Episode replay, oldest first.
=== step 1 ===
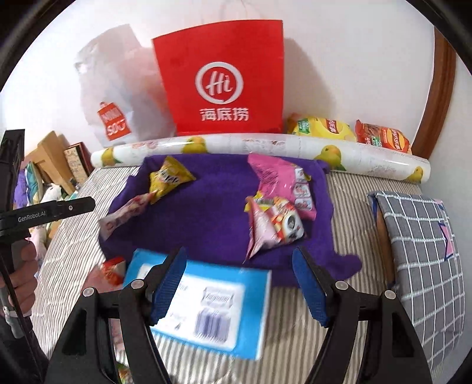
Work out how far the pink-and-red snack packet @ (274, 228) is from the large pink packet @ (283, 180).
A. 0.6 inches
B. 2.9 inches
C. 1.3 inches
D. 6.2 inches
B
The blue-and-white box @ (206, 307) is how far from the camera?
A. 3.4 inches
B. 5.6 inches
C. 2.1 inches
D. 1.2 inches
B
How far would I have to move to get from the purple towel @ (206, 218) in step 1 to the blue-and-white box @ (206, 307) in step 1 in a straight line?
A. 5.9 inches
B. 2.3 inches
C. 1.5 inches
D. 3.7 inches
A
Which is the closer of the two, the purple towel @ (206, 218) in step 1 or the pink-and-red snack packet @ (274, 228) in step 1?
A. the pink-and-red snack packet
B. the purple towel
A
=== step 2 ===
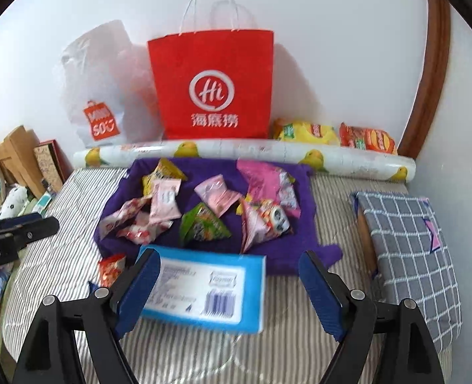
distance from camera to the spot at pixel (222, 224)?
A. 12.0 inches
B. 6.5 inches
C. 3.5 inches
A
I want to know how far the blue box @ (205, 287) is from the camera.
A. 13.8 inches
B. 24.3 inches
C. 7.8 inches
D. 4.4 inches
C
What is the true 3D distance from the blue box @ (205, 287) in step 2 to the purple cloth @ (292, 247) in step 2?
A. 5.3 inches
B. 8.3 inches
A
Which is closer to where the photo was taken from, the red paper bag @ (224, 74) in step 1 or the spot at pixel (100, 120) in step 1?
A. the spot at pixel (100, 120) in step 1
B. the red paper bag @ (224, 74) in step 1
B
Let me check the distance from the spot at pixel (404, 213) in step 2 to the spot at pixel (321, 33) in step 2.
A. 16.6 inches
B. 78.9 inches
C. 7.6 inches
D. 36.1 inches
A
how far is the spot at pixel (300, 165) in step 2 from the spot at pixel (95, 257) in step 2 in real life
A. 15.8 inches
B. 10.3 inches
A
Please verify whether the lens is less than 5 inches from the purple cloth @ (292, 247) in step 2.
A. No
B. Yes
A
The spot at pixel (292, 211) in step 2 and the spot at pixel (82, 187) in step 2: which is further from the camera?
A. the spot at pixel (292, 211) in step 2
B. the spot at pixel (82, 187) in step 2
B
